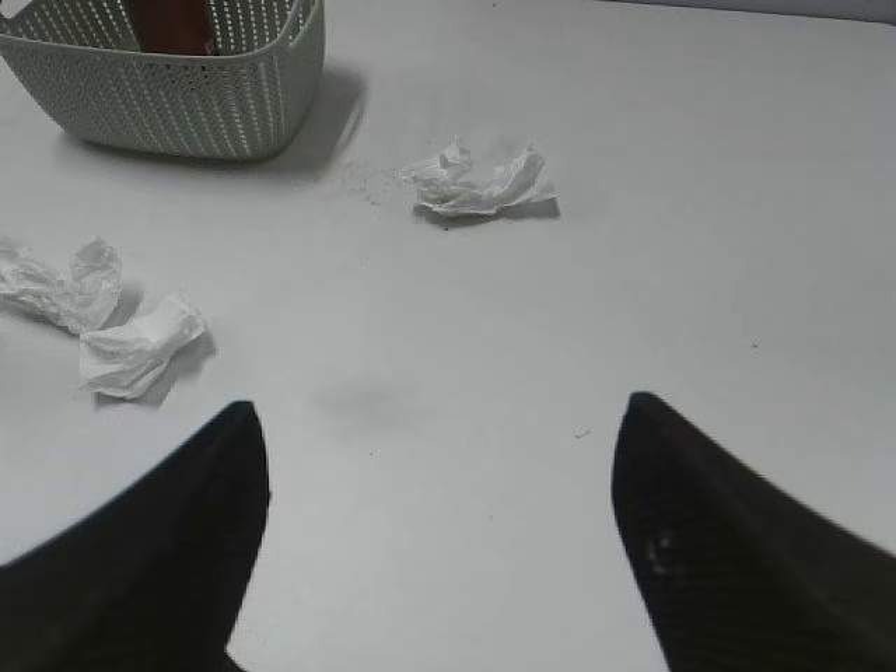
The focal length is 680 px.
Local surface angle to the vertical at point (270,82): 17 degrees
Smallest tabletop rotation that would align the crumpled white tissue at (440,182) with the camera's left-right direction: 9 degrees
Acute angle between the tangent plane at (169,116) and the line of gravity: 11 degrees
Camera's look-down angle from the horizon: 54 degrees
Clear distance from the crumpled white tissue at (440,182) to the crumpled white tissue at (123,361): 0.151 metres
